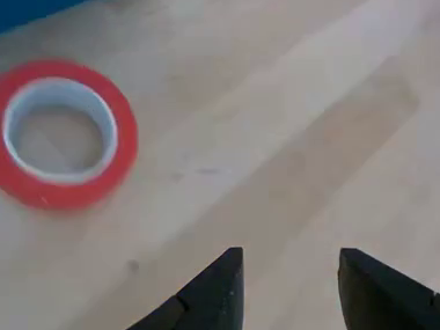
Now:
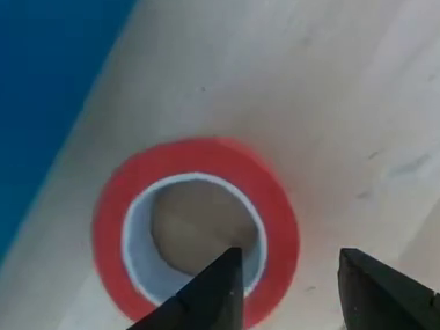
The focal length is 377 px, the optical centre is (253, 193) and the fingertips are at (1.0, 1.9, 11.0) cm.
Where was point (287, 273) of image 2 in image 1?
[115, 182]
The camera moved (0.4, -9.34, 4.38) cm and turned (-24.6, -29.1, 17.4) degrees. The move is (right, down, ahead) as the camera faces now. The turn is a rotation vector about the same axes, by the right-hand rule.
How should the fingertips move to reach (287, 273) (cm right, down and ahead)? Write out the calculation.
In image 1: (115, 182)
Lens distortion: small
Without the rotation = (115, 182) rotated by (24.6, 29.1, -17.4) degrees = (286, 27)
Parallax in y = 27 − 273 = -246 px
Pixels from centre = 27 − 193 = -166 px
Depth = (focal length × move down − pixels from centre × move ahead) ÷ parallax = (377 × (-9.34) − (-166) × 4.38) ÷ (-246) = (-3521.18 − (-727.08)) ÷ (-246) = -2794.1 ÷ (-246) = 11.4 cm
Right of the camera = (x − centre x) × depth ÷ focal length = (287 − 253) × 11.4 ÷ 377 = 1.0 cm
Down from the camera = (y − centre y) × depth ÷ focal length = (273 − 193) × 11.4 ÷ 377 = 2.4 cm
From the fingertips = (right, down, depth) − fingertips = (1.0, 2.4, 11.4) − (1.0, 1.9, 11.0) = (0.0, 0.5, 0.4) cm
Is that point where the fingertips would close? yes
